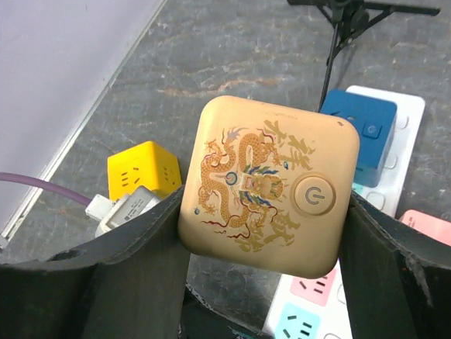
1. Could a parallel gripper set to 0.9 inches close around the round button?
yes
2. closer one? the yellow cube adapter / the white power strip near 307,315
the white power strip
